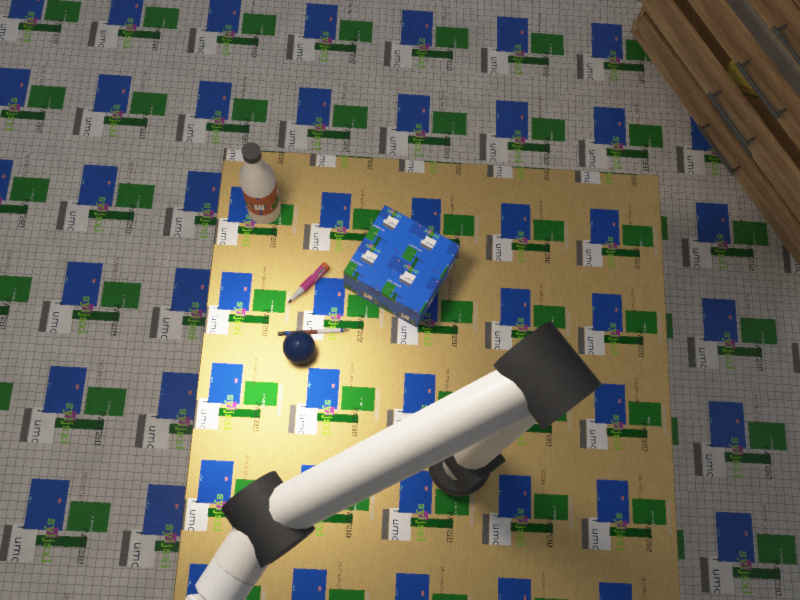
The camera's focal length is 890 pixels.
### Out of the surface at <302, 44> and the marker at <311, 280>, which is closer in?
the marker at <311, 280>

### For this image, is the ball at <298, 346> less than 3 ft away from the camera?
no

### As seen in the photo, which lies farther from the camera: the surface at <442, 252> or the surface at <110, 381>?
the surface at <110, 381>

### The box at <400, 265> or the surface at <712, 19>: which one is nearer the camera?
the box at <400, 265>

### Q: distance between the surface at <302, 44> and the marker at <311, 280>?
3.8 ft

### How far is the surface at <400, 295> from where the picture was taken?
5.0 ft

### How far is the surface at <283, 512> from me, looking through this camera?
3.4 ft

